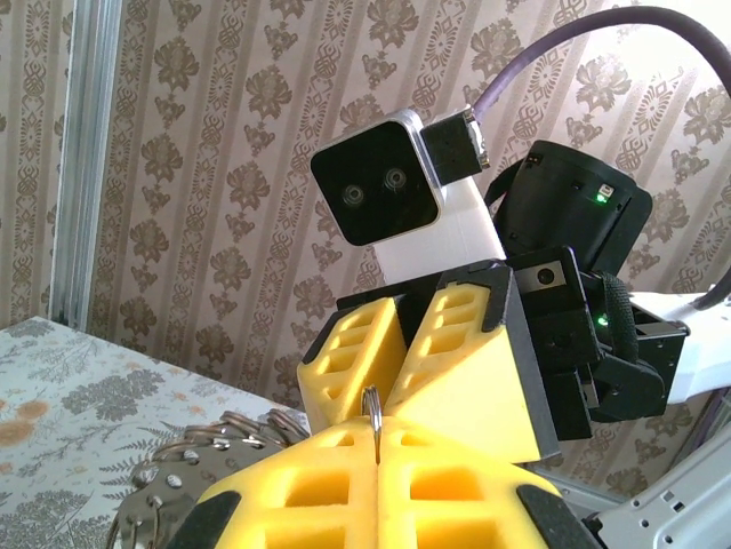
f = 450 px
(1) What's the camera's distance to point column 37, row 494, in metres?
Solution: Approximately 0.431m.
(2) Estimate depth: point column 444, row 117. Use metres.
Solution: The depth is 0.164m.
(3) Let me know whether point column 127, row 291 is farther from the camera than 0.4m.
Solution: yes
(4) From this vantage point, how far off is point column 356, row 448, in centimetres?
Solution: Estimated at 7.6cm.
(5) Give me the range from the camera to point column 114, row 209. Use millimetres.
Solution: Its depth is about 706mm.
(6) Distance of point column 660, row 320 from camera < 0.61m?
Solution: yes
